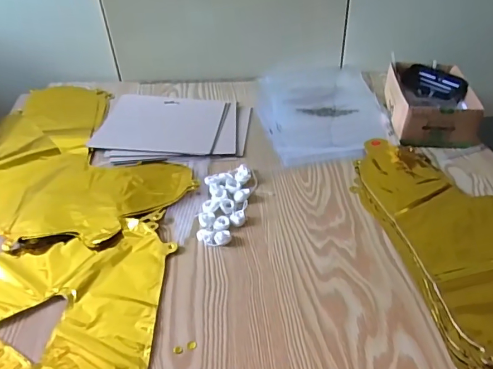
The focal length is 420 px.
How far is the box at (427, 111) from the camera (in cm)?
73.3
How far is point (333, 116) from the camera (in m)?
0.792
